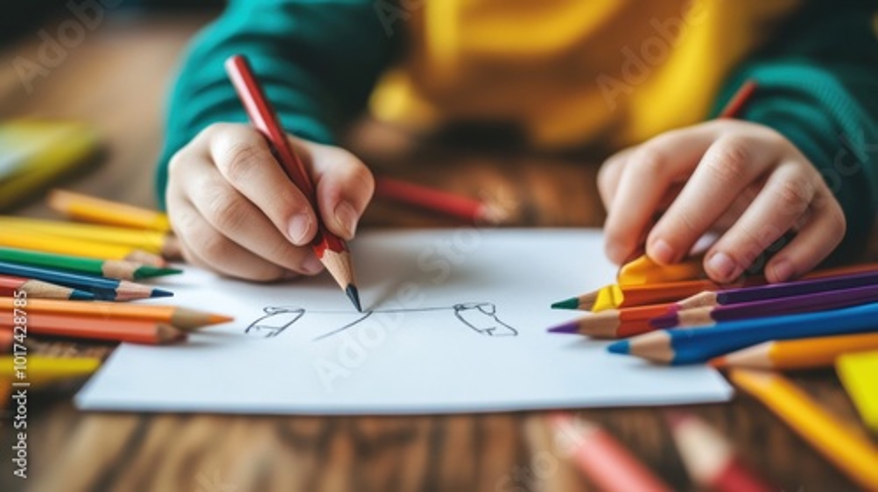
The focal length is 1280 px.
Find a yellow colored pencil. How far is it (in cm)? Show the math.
Location: (106, 211)
Opposite edges: (50, 199), (169, 224)
Apparent size = sqrt((169 - 50)**2 + (224 - 199)**2) = 122 px
Physical size ~ 4.5 cm
Distance = focal length * physical size / apparent size = 1280 * 4.5 / 122 = 47.2 cm
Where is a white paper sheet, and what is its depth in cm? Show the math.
Location: (403, 334)
Opposite edges: (107, 361), (713, 371)
Apparent size = sqrt((713 - 107)**2 + (371 - 361)**2) = 606 px
Physical size ~ 18.0 cm
Distance = focal length * physical size / apparent size = 1280 * 18.0 / 606 = 38.0 cm
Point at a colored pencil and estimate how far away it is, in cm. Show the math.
Location: (294, 171)
Opposite edges: (232, 57), (360, 310)
Apparent size = sqrt((360 - 232)**2 + (310 - 57)**2) = 284 px
Physical size ~ 9.4 cm
Distance = focal length * physical size / apparent size = 1280 * 9.4 / 284 = 42.4 cm
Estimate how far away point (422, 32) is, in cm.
58.5
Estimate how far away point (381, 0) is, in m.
0.574
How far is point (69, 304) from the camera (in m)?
0.387
